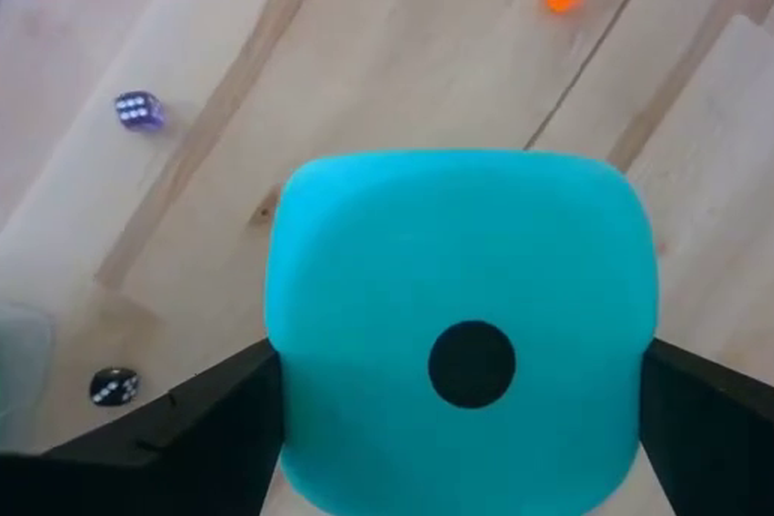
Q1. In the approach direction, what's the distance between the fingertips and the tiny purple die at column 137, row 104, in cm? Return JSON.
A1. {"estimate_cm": 11.3}

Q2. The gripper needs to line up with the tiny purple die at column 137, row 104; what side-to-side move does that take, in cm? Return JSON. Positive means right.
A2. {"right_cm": -12.6}

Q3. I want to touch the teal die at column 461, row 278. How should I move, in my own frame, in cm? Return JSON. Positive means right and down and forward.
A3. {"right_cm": -0.2, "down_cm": -2.2, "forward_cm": -1.1}

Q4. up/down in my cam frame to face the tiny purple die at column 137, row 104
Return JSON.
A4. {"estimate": "up"}

